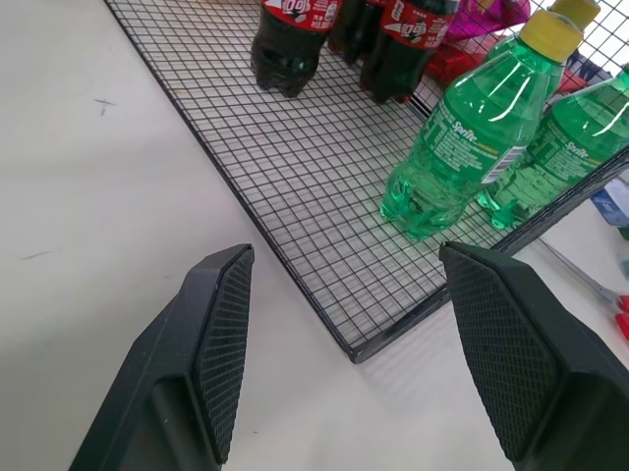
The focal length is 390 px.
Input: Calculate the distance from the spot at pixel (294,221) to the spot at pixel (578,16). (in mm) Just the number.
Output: 211
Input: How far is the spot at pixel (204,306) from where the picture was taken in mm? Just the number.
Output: 70
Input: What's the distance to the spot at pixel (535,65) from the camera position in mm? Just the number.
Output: 217
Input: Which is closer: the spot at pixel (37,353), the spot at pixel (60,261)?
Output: spot at pixel (37,353)
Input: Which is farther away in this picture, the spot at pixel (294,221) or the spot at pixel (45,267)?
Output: spot at pixel (294,221)
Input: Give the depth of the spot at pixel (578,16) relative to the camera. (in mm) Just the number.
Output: 219
